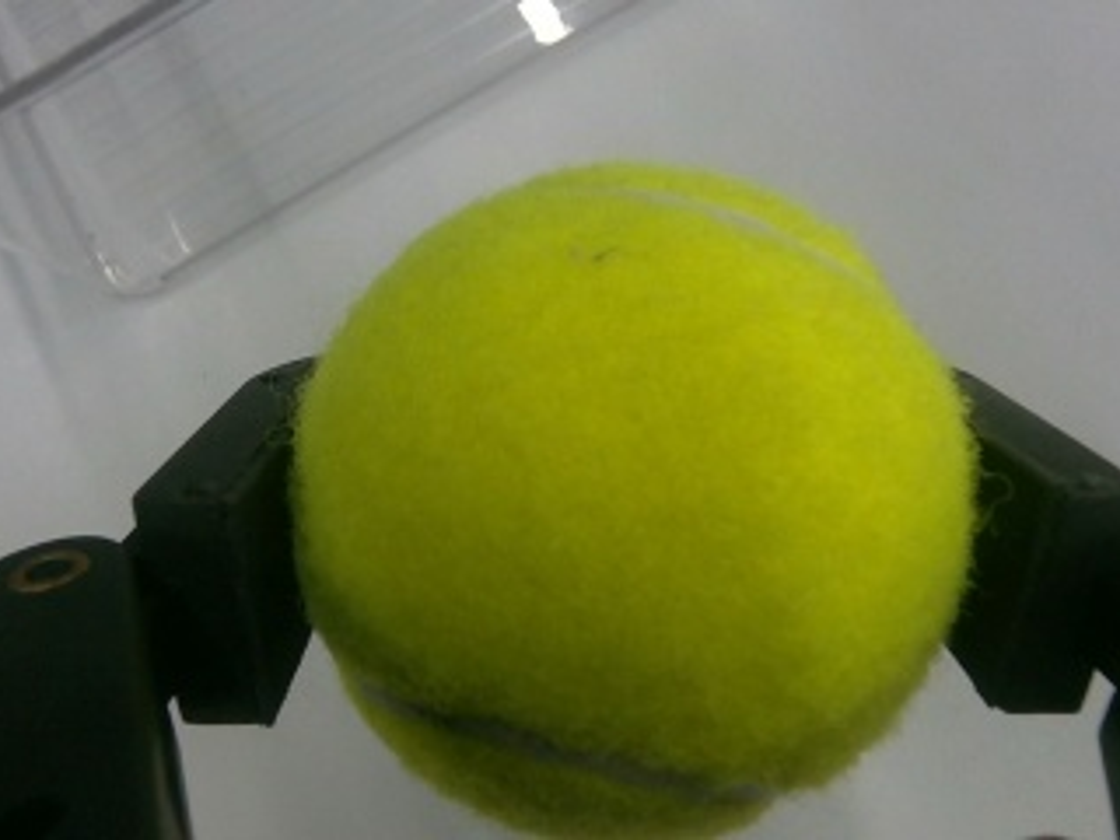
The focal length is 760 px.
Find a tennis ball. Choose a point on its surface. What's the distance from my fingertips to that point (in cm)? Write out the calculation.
Where the fingertips would meet: pixel (607, 478), depth ≈ 11.2 cm
Tennis ball: pixel (635, 474), depth ≈ 6.0 cm
Ahead = object depth − fingertip depth = 6.0 − 11.2 = -5.2 cm
Right of the fingertips ≈ -0.2 cm
Down from the fingertips ≈ -0.4 cm
Total distance = √(ahead² + right² + down²) = √((-5.2)² + (-0.2)² + (-0.4)²) = 5.2 cm
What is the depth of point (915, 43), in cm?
18.6
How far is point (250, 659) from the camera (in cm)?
7.6
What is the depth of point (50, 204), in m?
0.20
